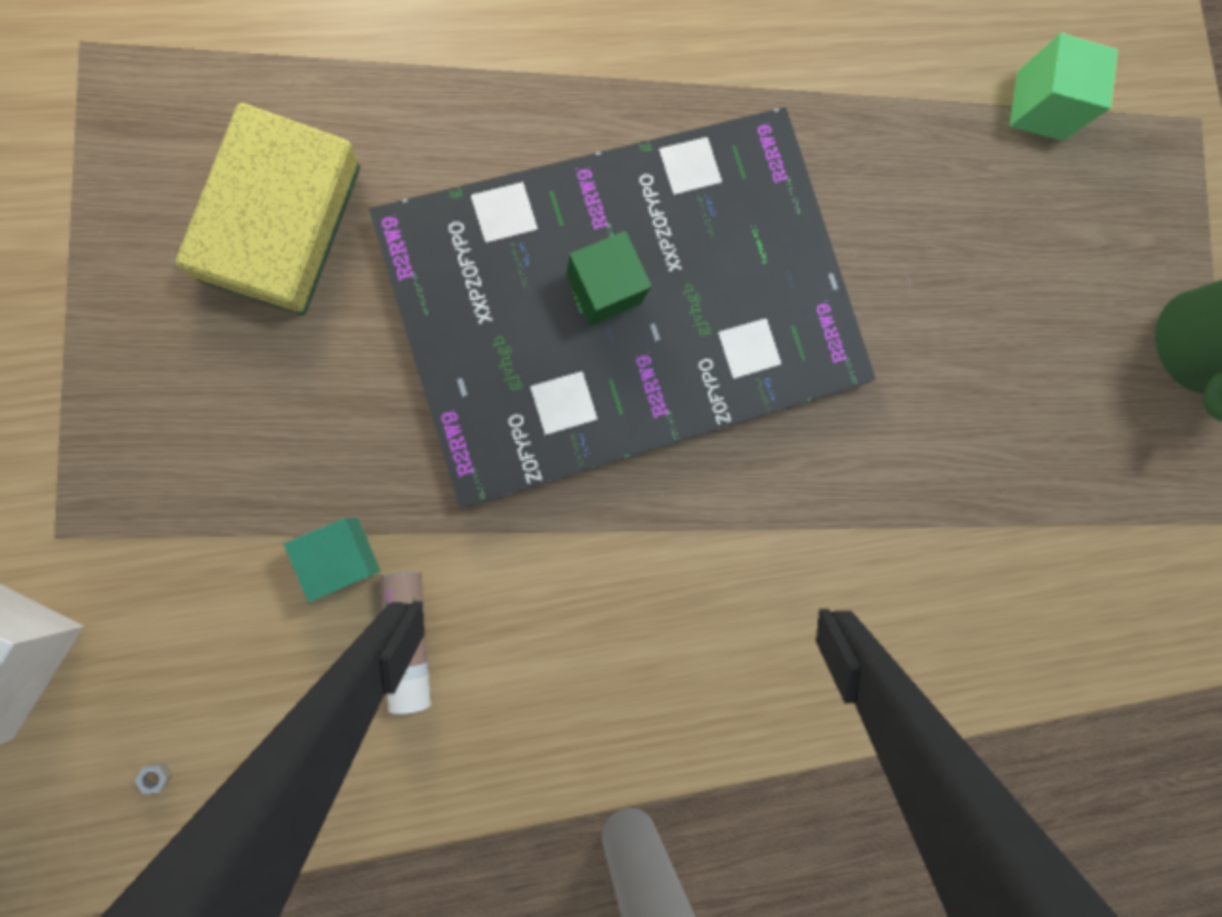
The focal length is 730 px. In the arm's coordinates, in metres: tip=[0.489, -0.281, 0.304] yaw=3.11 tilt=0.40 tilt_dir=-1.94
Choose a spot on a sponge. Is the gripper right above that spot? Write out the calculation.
Sponge: at (270, 211)
Spot straight below the gripper: (553, 554)
Gap right in the picture ≈ -0.151 m
Gap up in the picture ≈ 0.173 m
Picture right, in the arm's axes = (cos(yaw), sin(yaw)) = (cos(3.11), sin(3.11)) = (-1.000, 0.032)
Picture up, in the arm's axes = (-sin(yaw), cos(yaw)) = (-0.032, -1.000)
Move = gap right · picture right + gap up · picture up = -0.151 · (-1.000, 0.032) + 0.173 · (-0.032, -1.000) = (0.145, -0.178) m
New position = tip + move = (0.489, -0.281) + (0.145, -0.178) = (0.634, -0.459) m
Distance to move = √(0.145² + (-0.178)²) = 0.230 m
Lined up (within 0.02 m)? 0.230 ≥ 0.02, so no
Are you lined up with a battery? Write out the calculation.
Battery: at (419, 671)
Spot straight below the gripper: (553, 554)
Gap right in the picture ≈ -0.068 m
Gap up in the picture ≈ -0.060 m
Picture right, in the arm's axes = (cos(yaw), sin(yaw)) = (cos(3.11), sin(3.11)) = (-1.000, 0.032)
Picture up, in the arm's axes = (-sin(yaw), cos(yaw)) = (-0.032, -1.000)
Move = gap right · picture right + gap up · picture up = -0.068 · (-1.000, 0.032) + (-0.060) · (-0.032, -1.000) = (0.070, 0.058) m
New position = tip + move = (0.489, -0.281) + (0.070, 0.058) = (0.559, -0.223) m
Distance to move = √(0.070² + 0.058²) = 0.091 m
Lined up (within 0.02 m)? 0.091 ≥ 0.02, so no
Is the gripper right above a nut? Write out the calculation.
Nut: at (147, 782)
Spot straight below the gripper: (553, 554)
Gap right in the picture ≈ -0.201 m
Gap up in the picture ≈ -0.117 m
Picture right, in the arm's axes = (cos(yaw), sin(yaw)) = (cos(3.11), sin(3.11)) = (-1.000, 0.032)
Picture up, in the arm's axes = (-sin(yaw), cos(yaw)) = (-0.032, -1.000)
Move = gap right · picture right + gap up · picture up = -0.201 · (-1.000, 0.032) + (-0.117) · (-0.032, -1.000) = (0.205, 0.111) m
New position = tip + move = (0.489, -0.281) + (0.205, 0.111) = (0.694, -0.170) m
Distance to move = √(0.205² + 0.111²) = 0.233 m
Lined up (within 0.02 m)? 0.233 ≥ 0.02, so no
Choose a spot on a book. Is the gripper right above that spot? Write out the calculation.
Book: at (646, 365)
Spot straight below the gripper: (553, 554)
Gap right in the picture ≈ 0.048 m
Gap up in the picture ≈ 0.105 m
Picture right, in the arm's axes = (cos(yaw), sin(yaw)) = (cos(3.11), sin(3.11)) = (-1.000, 0.032)
Picture up, in the arm's axes = (-sin(yaw), cos(yaw)) = (-0.032, -1.000)
Move = gap right · picture right + gap up · picture up = 0.048 · (-1.000, 0.032) + 0.105 · (-0.032, -1.000) = (-0.051, -0.103) m
New position = tip + move = (0.489, -0.281) + (-0.051, -0.103) = (0.438, -0.384) m
Distance to move = √((-0.051)² + (-0.103)²) = 0.115 m
Lined up (within 0.02 m)? 0.115 ≥ 0.02, so no
